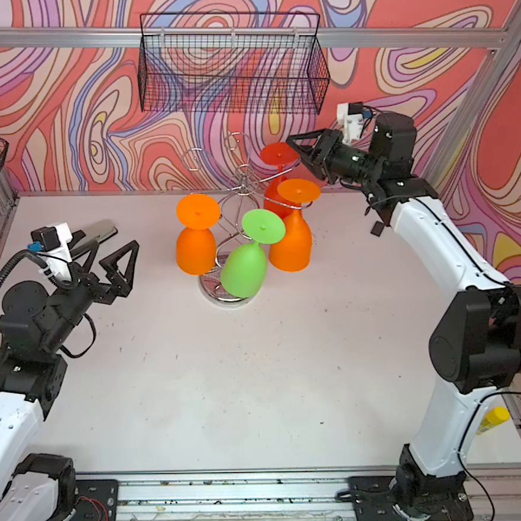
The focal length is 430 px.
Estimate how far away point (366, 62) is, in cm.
101.3
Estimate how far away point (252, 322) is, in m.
0.99
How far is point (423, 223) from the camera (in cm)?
61.0
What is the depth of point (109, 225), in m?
1.14
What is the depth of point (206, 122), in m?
1.12
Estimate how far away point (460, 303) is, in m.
0.51
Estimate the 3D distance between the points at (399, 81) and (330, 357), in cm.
67.4
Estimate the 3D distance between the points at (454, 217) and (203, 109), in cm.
72.2
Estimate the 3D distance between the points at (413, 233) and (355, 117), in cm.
27.4
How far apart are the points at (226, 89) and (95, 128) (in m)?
0.35
